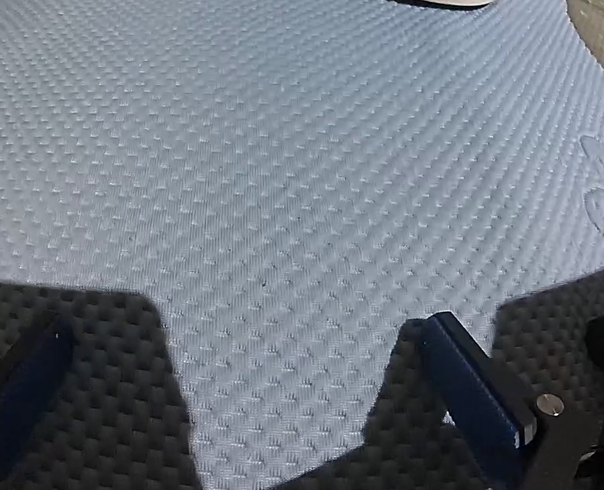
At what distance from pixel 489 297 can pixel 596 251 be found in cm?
6.5

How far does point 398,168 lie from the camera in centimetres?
14.7

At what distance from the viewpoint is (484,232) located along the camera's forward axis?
13.9 cm

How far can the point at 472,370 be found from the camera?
0.086m

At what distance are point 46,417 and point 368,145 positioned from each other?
14.1cm

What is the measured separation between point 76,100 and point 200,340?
0.112 metres

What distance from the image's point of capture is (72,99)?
0.472ft

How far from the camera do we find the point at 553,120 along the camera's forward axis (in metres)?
0.178

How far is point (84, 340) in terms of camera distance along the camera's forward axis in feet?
0.340

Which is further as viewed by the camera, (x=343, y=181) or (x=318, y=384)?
(x=343, y=181)

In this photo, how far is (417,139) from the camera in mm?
156

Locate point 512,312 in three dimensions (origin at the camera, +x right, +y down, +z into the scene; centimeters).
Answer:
(7.1, 2.4, 12.6)

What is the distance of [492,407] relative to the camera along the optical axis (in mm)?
75

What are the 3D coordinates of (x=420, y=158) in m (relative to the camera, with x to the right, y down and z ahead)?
(0.046, -0.032, 0.151)

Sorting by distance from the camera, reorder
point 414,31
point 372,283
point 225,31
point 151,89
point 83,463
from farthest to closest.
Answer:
point 414,31, point 225,31, point 151,89, point 372,283, point 83,463

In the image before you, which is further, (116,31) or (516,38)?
(516,38)

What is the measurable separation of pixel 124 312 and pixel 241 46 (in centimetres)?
12.8

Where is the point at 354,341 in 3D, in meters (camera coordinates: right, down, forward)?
(0.015, 0.028, 0.116)

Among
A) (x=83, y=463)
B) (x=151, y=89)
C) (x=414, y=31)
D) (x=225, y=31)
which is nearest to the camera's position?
(x=83, y=463)

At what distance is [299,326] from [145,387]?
0.046 metres

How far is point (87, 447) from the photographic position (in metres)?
0.090

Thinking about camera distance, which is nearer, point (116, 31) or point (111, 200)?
point (111, 200)

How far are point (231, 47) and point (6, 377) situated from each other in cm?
15.9
